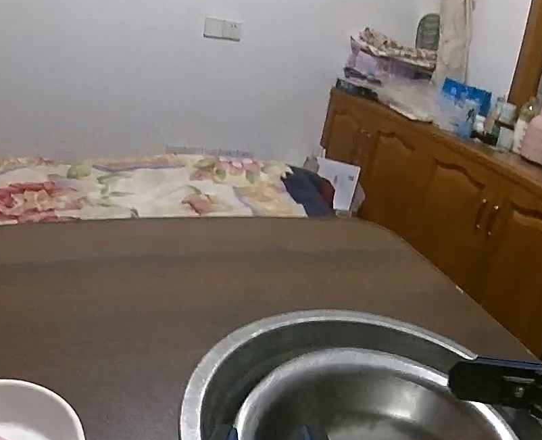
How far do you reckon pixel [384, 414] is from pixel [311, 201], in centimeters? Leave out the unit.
124.6
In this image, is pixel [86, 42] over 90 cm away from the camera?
Yes.
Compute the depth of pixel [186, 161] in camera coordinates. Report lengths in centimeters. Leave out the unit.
150.1
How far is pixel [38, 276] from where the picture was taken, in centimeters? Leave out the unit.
34.6
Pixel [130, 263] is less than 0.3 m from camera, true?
No.
